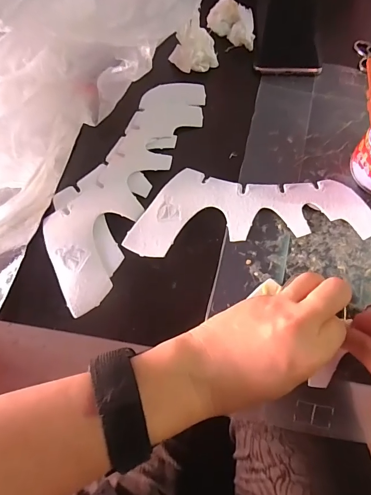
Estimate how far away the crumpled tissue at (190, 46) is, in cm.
34.9
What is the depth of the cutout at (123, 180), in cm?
31.7
